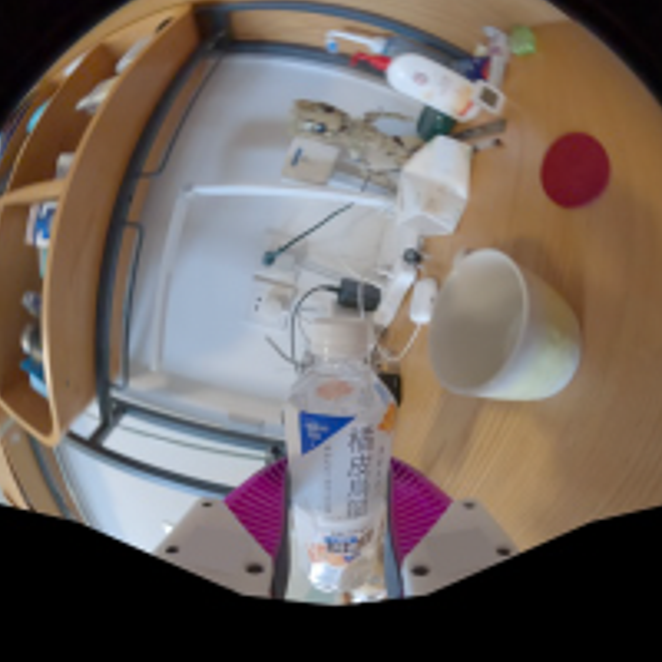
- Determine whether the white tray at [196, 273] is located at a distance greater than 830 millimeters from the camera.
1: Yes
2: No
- 2: No
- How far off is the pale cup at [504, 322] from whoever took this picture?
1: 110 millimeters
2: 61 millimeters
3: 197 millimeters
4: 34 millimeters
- 3: 197 millimeters
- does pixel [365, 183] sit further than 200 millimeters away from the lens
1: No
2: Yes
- 2: Yes
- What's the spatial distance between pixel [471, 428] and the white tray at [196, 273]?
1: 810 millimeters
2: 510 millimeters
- 2: 510 millimeters
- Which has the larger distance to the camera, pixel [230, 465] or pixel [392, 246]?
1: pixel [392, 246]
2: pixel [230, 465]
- 2: pixel [230, 465]
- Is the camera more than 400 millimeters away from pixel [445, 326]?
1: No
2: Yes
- 1: No
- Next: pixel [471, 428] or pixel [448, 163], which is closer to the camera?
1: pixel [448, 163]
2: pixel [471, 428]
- 2: pixel [471, 428]
